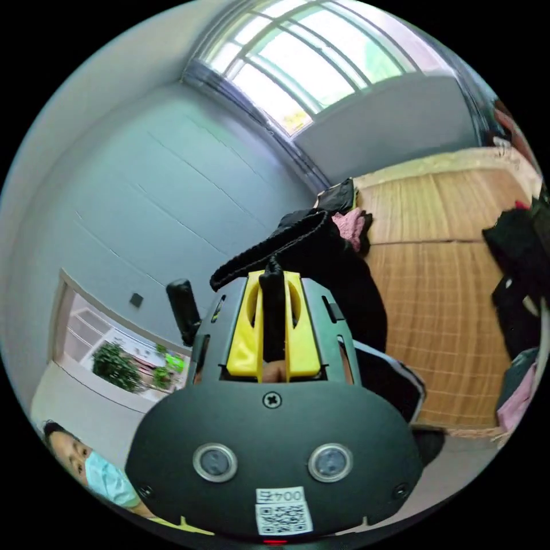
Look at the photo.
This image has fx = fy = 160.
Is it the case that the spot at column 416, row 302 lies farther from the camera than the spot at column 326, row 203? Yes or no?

No

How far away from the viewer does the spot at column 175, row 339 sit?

48.2 in

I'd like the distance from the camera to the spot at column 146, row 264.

42.9 in

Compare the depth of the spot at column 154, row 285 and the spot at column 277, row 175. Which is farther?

The spot at column 277, row 175

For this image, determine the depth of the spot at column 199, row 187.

52.5 in

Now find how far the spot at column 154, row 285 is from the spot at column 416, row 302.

67.9 in

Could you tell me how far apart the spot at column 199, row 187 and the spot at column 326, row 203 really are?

48.2 in

